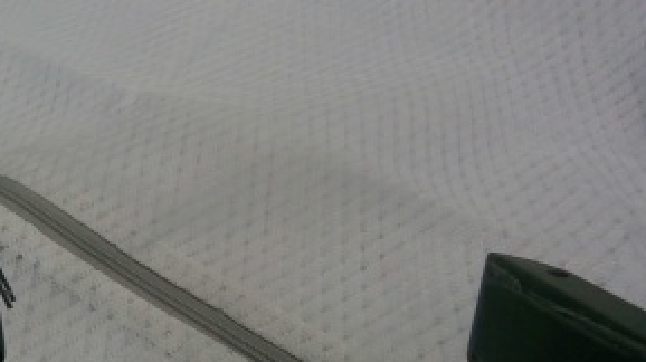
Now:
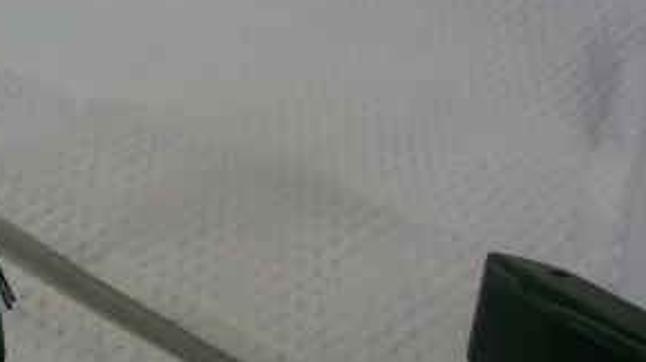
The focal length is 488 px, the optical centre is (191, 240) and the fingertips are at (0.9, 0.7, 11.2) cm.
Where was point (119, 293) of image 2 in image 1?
[167, 281]
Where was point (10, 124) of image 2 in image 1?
[61, 116]
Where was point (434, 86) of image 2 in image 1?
[484, 84]
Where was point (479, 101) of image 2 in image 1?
[530, 100]
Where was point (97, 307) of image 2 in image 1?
[145, 293]
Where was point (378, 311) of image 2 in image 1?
[425, 305]
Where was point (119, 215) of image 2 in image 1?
[168, 205]
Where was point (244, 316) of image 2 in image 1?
[290, 306]
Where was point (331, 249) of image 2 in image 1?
[377, 243]
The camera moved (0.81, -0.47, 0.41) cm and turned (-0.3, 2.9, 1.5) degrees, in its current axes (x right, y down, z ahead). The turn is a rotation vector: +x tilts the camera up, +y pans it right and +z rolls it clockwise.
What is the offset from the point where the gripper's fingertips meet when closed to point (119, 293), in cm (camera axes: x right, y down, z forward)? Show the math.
In image 1: (167, 281)
Lens distortion: small
Without the rotation = (167, 281) rotated by (0.3, -2.9, -1.5) degrees = (143, 280)
Shift in x = 143 − 119 = 24 px
Pixels from centre = 143 − 191 = -48 px
Depth = (focal length × move right − pixels from centre × move ahead) ÷ shift = (488 × 0.81 − (-48) × 0.41) ÷ 24 = (395.28 − (-19.68)) ÷ 24 = 414.96 ÷ 24 = 17.3 cm
Right of the camera = (x − centre x) × depth ÷ focal length = (119 − 191) × 17.3 ÷ 488 = -2.6 cm
Down from the camera = (y − centre y) × depth ÷ focal length = (293 − 240) × 17.3 ÷ 488 = 1.9 cm
From the fingertips = (right, down, depth) − fingertips = (-2.6, 1.9, 17.3) − (0.9, 0.7, 11.2) = (-3.5, 1.2, 6.1) cm
Is that point where the fingertips would close? no
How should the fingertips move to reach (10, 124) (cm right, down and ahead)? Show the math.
In image 1: (61, 116)
Lens distortion: small
Without the rotation = (61, 116) rotated by (0.3, -2.9, -1.5) degrees = (31, 115)
Shift in x = 31 − 10 = 21 px
Pixels from centre = 31 − 191 = -160 px
Depth = (focal length × move right − pixels from centre × move ahead) ÷ shift = (488 × 0.81 − (-160) × 0.41) ÷ 21 = (395.28 − (-65.6)) ÷ 21 = 460.88 ÷ 21 = 21.9 cm
Right of the camera = (x − centre x) × depth ÷ focal length = (10 − 191) × 21.9 ÷ 488 = -8.1 cm
Down from the camera = (y − centre y) × depth ÷ focal length = (124 − 240) × 21.9 ÷ 488 = -5.2 cm
From the fingertips = (right, down, depth) − fingertips = (-8.1, -5.2, 21.9) − (0.9, 0.7, 11.2) = (-9.0, -5.9, 10.7) cm
Is that point where the fingertips would close? no
